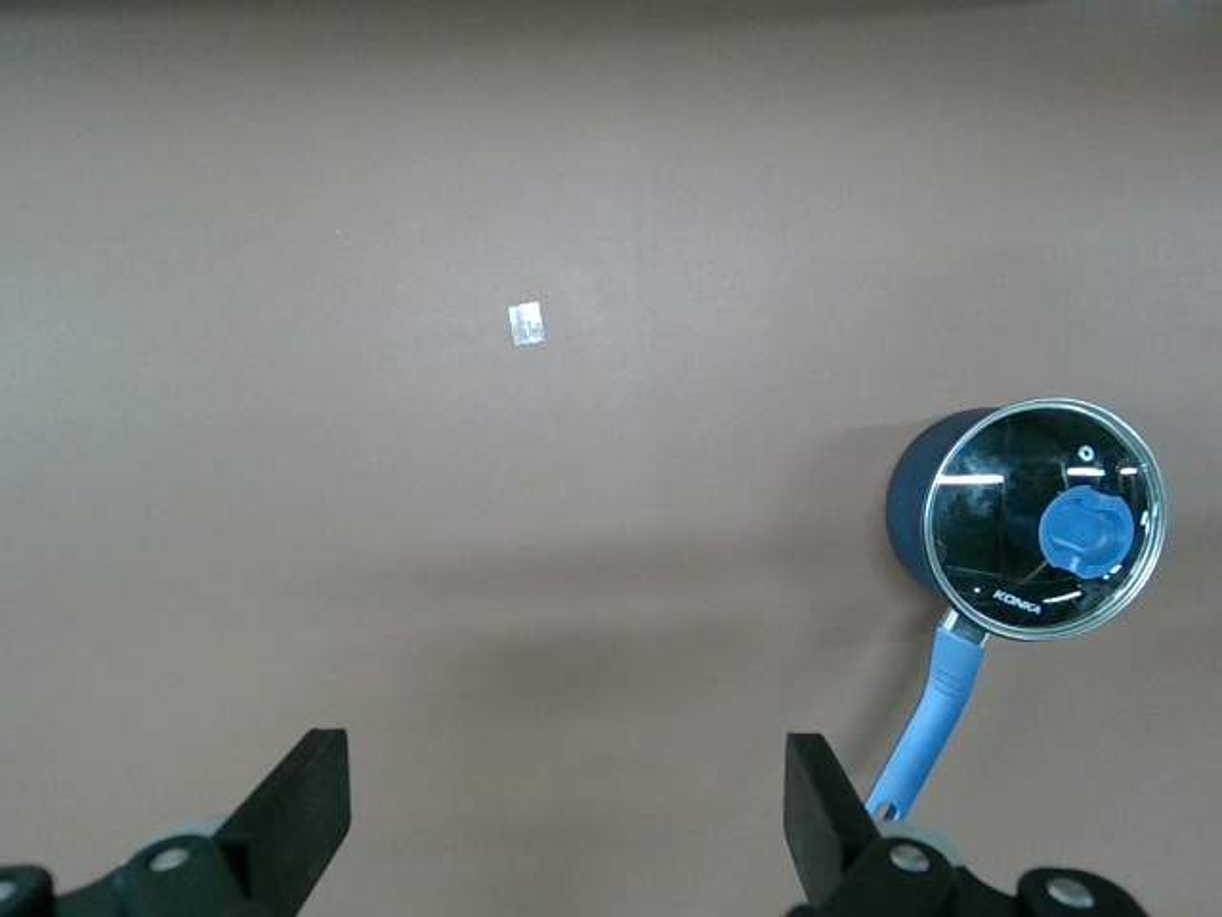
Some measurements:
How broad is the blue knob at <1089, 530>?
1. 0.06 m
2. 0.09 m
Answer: 1.
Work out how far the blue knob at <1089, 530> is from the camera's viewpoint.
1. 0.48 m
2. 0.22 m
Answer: 1.
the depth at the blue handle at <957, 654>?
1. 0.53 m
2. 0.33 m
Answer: 1.
